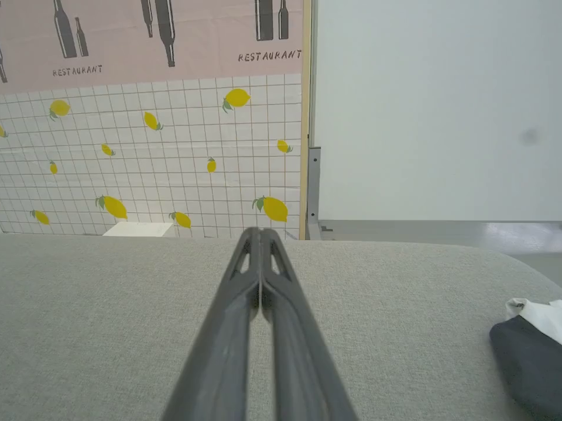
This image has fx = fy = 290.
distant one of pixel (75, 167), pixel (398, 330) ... pixel (75, 167)
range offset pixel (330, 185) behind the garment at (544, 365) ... 84.8 cm
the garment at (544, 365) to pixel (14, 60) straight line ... 135.2 cm
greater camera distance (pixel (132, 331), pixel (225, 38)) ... pixel (225, 38)
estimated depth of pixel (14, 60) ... 80.2 cm
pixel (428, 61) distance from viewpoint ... 91.3 cm
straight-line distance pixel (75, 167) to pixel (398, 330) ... 110.6 cm
